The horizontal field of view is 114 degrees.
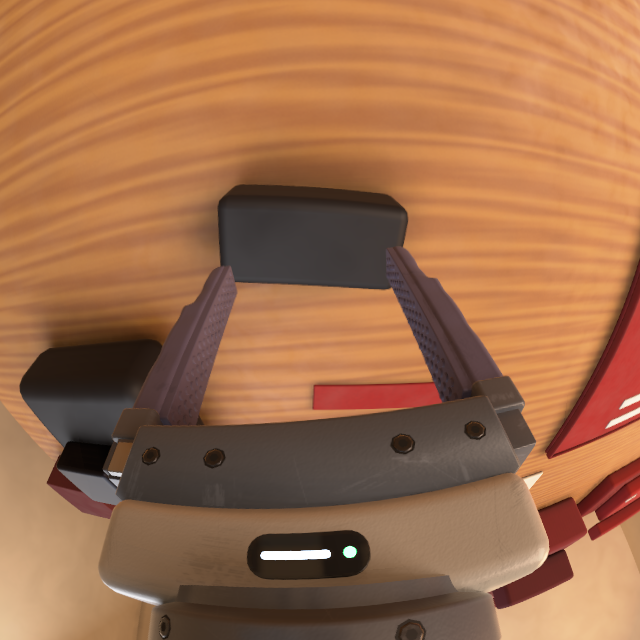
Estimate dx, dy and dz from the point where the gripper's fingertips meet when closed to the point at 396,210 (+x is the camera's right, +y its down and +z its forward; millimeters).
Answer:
(52, -40, 18)

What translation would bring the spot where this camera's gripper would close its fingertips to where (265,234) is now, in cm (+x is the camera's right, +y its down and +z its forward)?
(-2.7, -2.5, 2.1)

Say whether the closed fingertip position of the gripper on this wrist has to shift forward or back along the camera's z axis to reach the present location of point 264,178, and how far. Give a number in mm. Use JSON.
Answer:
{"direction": "forward", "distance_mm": 47}

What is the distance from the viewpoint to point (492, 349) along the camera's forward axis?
0.316 m

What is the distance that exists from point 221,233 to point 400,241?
0.112 meters

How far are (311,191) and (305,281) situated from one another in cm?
5.9

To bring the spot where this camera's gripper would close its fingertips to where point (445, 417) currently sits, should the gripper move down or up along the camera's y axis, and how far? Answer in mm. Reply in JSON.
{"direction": "down", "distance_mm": 46}

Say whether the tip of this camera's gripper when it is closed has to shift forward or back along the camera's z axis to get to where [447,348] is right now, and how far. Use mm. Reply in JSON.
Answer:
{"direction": "back", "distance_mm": 74}

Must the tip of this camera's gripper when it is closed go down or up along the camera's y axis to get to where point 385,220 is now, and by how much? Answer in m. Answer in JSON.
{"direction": "up", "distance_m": 0.034}

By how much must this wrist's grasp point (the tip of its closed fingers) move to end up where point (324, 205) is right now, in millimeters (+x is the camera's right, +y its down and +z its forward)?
(8, -41, 14)

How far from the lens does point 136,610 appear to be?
1431 millimetres

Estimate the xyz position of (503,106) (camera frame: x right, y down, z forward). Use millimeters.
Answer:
(141, -164, 179)

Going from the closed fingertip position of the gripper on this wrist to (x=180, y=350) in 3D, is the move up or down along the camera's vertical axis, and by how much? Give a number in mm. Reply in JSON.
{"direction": "down", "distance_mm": 37}

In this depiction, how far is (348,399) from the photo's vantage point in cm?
34.0

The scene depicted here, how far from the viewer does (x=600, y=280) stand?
0.882 feet

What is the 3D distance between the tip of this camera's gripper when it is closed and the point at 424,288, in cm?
6.6

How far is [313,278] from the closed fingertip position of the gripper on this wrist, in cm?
3.9

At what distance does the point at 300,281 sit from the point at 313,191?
6.0 centimetres

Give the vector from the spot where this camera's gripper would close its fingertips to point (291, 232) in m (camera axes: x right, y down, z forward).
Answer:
(-0.012, -0.026, 0.021)

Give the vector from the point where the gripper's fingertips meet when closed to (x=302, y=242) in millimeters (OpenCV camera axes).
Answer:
(-5, -21, 25)
